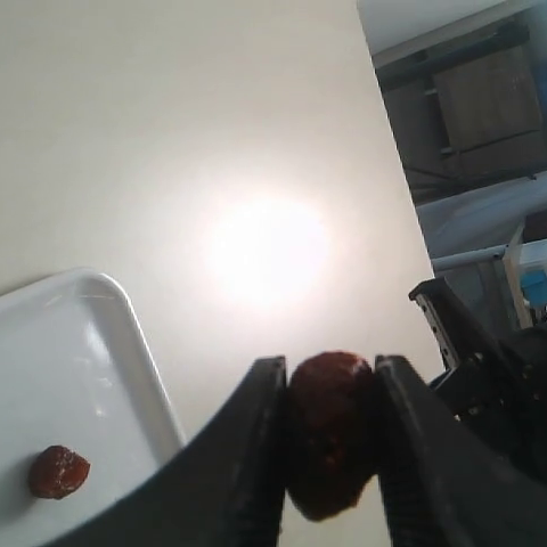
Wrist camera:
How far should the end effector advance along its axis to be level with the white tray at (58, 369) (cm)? 15.1 cm along the approach axis.
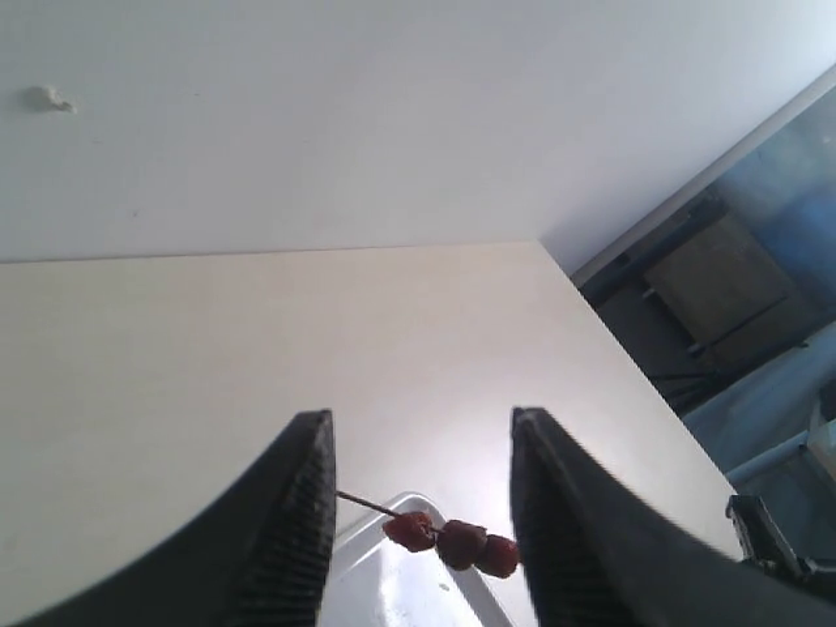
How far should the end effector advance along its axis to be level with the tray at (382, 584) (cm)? 21.7 cm along the approach axis.
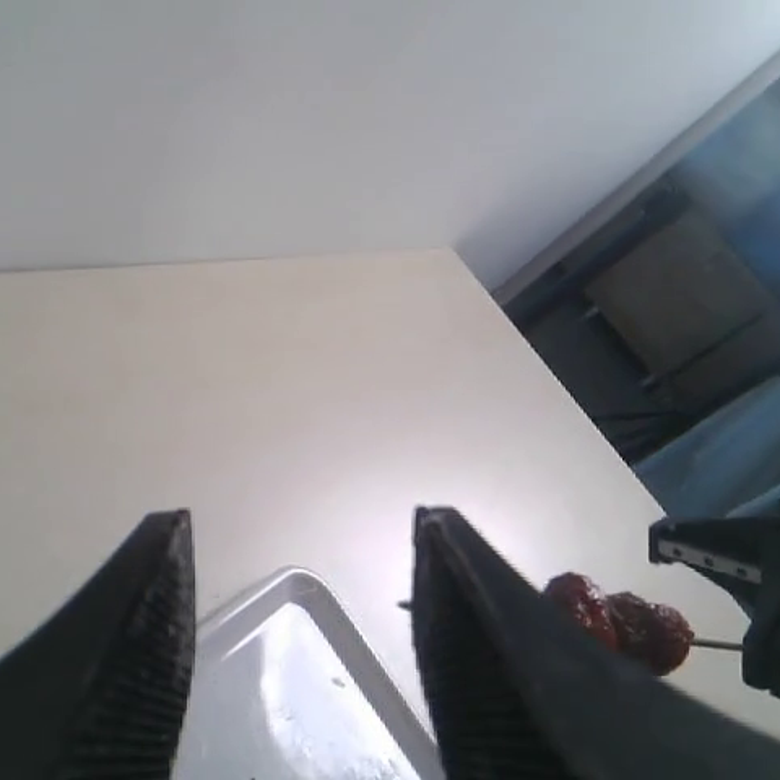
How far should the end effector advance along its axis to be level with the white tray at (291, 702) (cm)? 22.3 cm along the approach axis.
